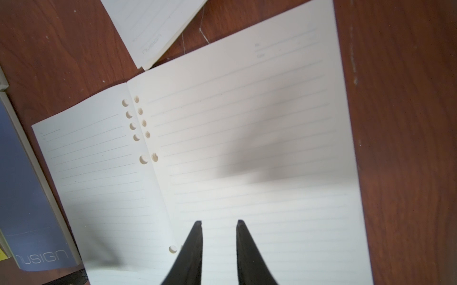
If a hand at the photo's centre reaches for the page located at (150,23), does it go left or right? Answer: left
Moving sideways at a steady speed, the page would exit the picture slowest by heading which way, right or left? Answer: right
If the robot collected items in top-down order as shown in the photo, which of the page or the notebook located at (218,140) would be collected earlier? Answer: the page
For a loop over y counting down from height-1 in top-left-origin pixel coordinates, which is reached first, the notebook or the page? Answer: the notebook
